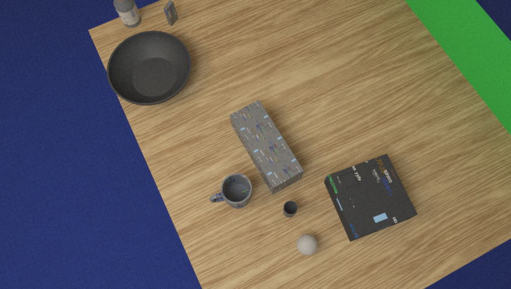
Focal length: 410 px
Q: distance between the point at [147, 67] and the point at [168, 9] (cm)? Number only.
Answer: 17
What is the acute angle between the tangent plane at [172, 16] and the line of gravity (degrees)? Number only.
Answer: 0
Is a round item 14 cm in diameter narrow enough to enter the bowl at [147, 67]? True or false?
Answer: True.
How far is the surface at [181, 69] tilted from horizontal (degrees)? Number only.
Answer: 41
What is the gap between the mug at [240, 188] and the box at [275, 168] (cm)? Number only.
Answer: 4
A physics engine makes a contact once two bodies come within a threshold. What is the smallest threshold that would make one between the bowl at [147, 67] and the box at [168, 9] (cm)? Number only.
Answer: 6
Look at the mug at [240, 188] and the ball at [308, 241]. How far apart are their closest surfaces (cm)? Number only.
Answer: 14
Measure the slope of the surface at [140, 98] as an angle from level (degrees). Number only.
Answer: 41
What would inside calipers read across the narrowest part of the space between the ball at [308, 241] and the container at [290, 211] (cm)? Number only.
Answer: 5
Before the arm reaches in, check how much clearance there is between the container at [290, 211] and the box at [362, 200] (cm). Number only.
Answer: 9
